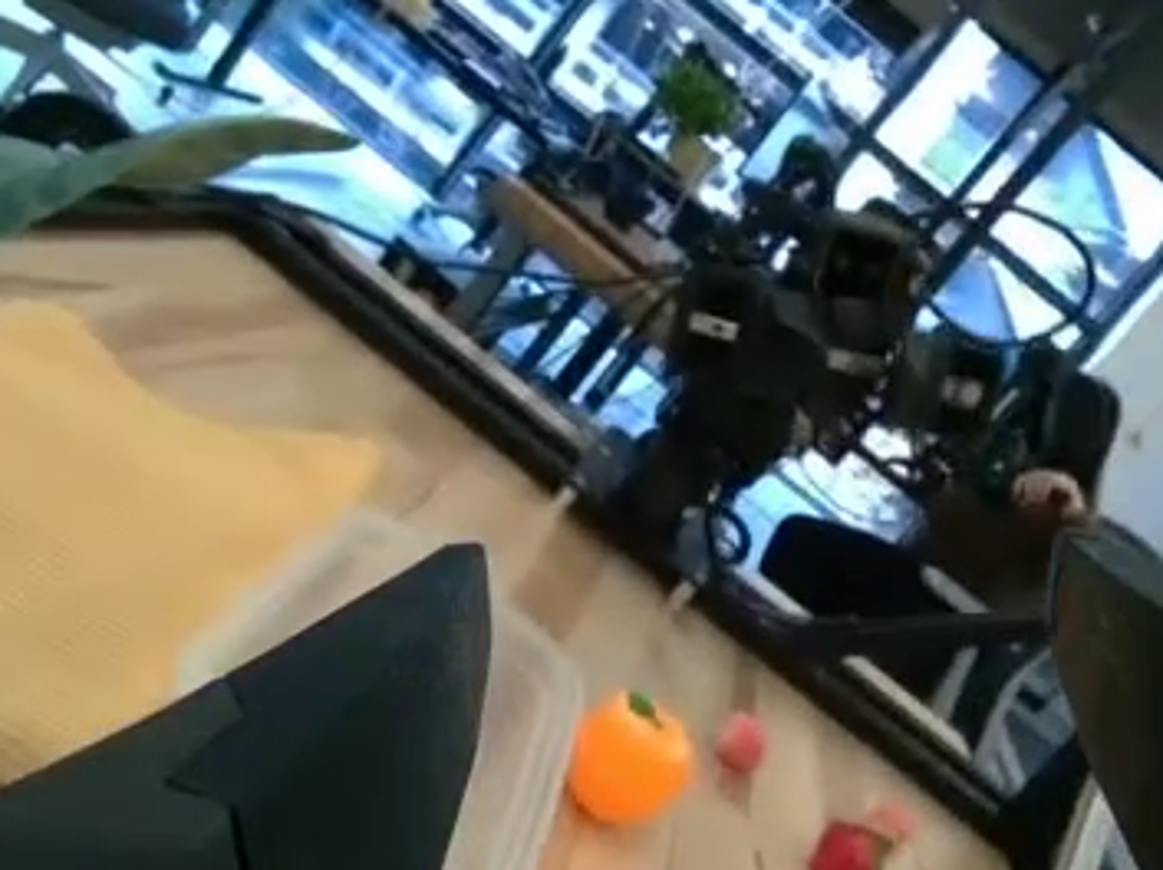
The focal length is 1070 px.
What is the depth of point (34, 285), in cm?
51.9
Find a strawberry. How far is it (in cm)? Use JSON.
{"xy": [848, 851], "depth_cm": 55.5}
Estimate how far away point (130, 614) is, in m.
0.34
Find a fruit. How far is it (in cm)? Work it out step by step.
Location: (630, 766)
Edge pixels: (629, 693), (629, 822)
Span in pixels = 822 - 693 = 129 px
Physical span ~ 5.4 cm
Depth = focal length * physical span / span in pixels = 1070 * 5.4 / 129 = 44.8 cm
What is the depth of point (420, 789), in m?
0.09
